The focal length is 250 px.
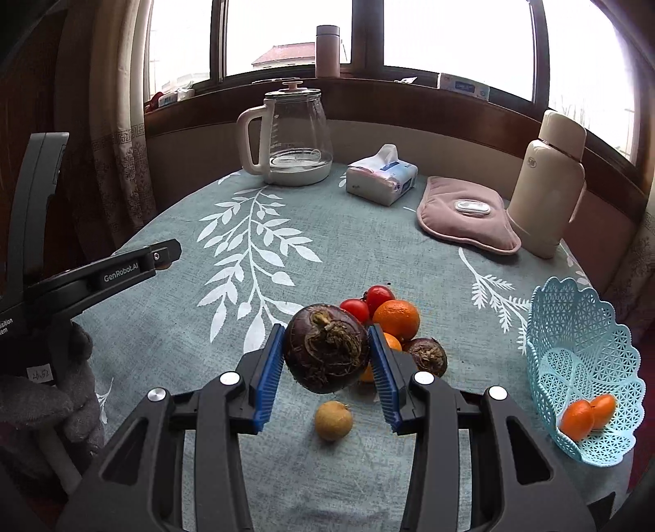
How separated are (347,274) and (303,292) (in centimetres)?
5.4

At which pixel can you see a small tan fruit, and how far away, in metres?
(334, 420), 0.138 metres

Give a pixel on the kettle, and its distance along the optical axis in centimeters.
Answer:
[293, 135], 44.2 centimeters

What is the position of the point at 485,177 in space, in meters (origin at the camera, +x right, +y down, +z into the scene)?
(0.406, -0.230, 0.512)

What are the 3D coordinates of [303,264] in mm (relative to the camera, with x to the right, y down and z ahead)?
(-24, -4, 289)

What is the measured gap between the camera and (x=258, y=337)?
213 mm

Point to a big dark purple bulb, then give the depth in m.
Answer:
(326, 352), 0.101 m

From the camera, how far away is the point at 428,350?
17.8 centimetres

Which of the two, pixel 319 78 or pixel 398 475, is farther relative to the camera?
pixel 319 78

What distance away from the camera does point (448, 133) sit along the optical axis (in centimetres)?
49.1

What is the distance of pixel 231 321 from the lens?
0.736 ft

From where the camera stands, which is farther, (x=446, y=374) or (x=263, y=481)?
(x=446, y=374)

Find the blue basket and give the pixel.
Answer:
[590, 327]

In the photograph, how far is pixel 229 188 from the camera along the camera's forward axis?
0.446 metres

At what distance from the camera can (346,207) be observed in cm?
38.9

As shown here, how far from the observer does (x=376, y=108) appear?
1.694ft

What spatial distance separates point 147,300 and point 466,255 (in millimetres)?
400

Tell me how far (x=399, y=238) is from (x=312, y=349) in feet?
0.850

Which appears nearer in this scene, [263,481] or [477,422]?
[477,422]

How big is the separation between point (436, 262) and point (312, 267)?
15.2 cm

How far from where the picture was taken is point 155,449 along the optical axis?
0.041 m
